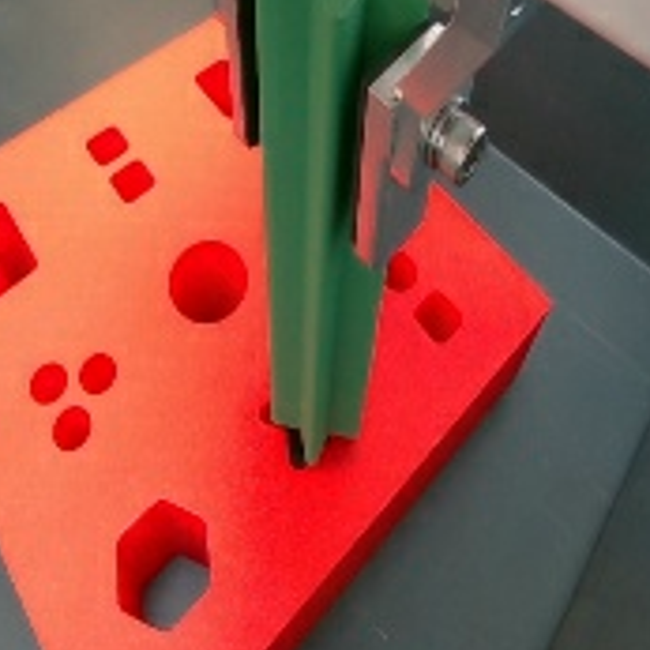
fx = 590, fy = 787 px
<question>Is the separation between pixel (591, 170) and the camera under 70 cm?</question>
<answer>Yes.</answer>
<question>What's the distance to pixel (212, 58) from the camera position?</question>
<answer>33.0 cm.</answer>
<question>Where along the depth axis is pixel (448, 648), counting from the camera?</question>
<answer>25.8 cm.</answer>
<question>In this picture, how far from the camera is pixel (629, 362)?</question>
<answer>32.6 cm.</answer>
